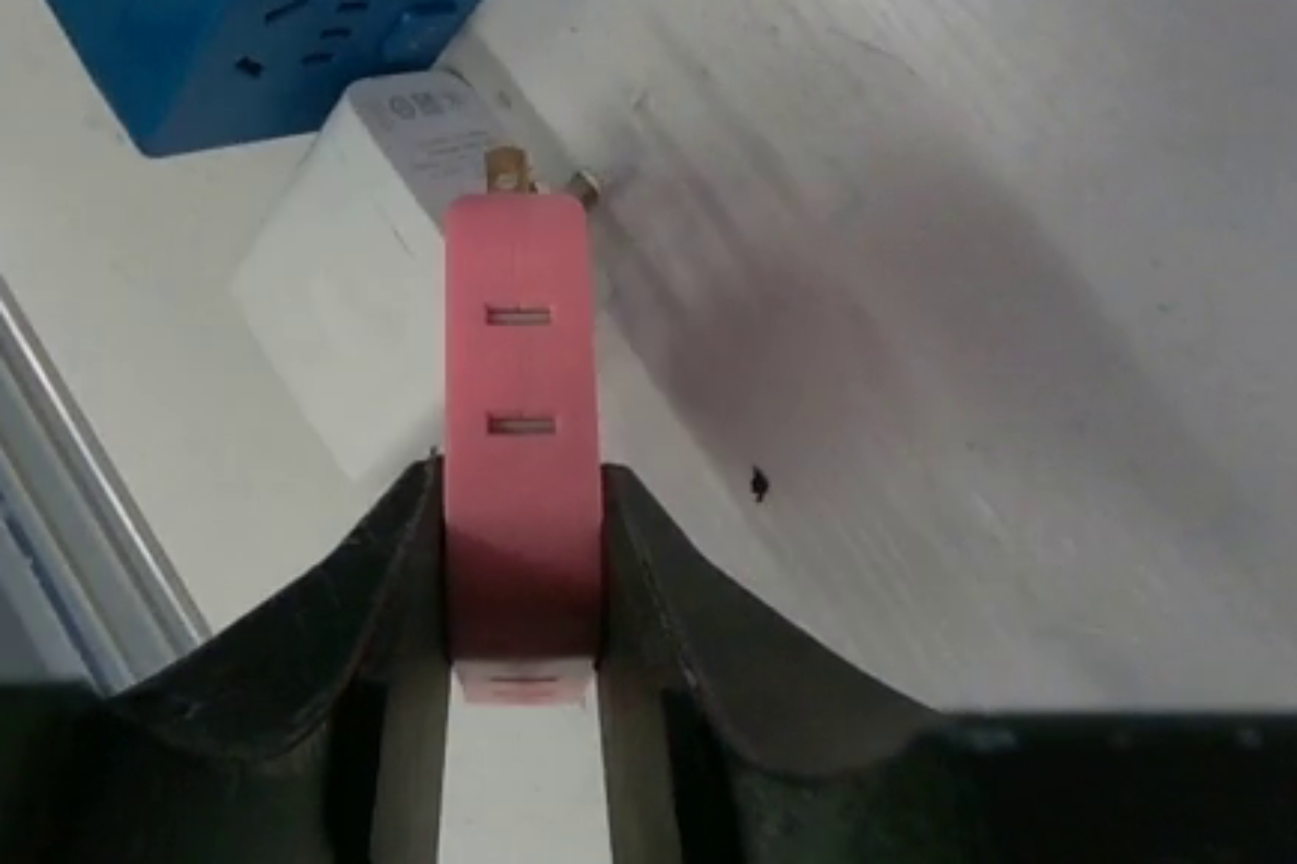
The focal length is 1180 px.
Determine the physical width of the pink socket strip @ (x=521, y=369).
[A] 1.1 inches [B] 0.7 inches
[B] 0.7 inches
Need to know how long the pink socket strip @ (x=521, y=369) is before moving on.
[A] 1.4 inches [B] 2.4 inches
[B] 2.4 inches
